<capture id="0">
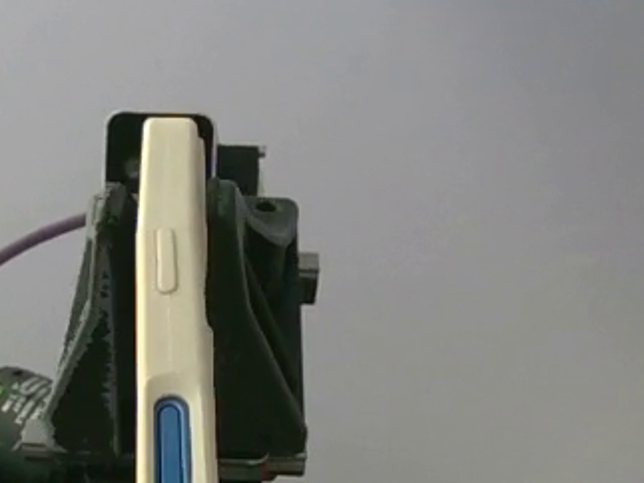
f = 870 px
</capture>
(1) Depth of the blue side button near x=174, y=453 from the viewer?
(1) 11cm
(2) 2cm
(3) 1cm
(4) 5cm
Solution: (1)
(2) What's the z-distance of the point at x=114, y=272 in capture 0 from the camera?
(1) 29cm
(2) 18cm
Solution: (2)
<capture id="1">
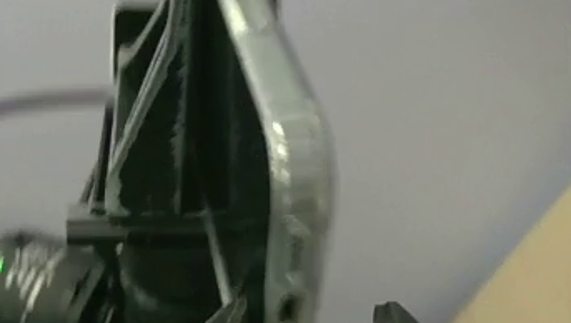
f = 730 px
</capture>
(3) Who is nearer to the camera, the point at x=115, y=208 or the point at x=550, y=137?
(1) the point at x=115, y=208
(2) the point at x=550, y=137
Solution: (1)
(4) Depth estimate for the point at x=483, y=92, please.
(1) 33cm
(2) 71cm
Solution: (2)
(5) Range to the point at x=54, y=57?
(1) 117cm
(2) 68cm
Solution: (2)
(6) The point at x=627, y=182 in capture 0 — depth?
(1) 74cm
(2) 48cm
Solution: (1)
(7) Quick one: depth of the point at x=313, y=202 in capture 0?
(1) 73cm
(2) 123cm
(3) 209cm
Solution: (1)
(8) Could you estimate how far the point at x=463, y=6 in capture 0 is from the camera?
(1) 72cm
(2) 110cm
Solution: (1)
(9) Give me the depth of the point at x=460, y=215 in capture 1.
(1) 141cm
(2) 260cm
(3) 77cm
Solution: (3)
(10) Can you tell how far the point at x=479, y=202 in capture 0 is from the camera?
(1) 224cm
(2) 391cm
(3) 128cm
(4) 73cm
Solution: (4)
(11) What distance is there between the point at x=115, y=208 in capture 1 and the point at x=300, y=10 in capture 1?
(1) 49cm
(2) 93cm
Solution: (1)
